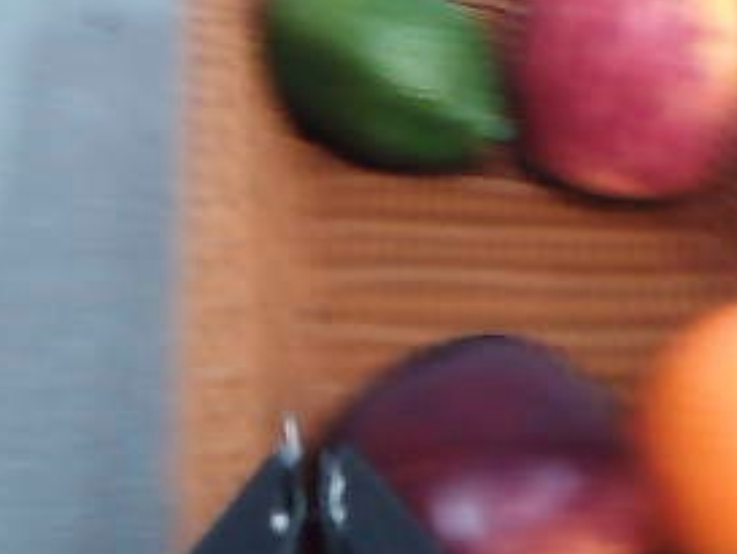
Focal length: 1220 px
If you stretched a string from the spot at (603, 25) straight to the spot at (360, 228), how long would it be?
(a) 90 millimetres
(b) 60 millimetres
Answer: (a) 90 millimetres
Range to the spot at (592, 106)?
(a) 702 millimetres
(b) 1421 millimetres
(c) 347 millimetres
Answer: (c) 347 millimetres
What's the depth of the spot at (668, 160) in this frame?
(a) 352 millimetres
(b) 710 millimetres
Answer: (a) 352 millimetres
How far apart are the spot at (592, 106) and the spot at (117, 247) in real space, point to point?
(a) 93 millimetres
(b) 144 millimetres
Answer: (b) 144 millimetres
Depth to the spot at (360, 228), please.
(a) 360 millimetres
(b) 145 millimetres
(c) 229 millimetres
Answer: (a) 360 millimetres
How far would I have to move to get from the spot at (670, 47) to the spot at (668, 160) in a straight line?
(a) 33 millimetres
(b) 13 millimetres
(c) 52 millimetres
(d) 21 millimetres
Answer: (a) 33 millimetres
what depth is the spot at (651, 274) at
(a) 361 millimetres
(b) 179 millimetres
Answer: (a) 361 millimetres
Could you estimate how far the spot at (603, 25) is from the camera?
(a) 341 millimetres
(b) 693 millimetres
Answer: (a) 341 millimetres
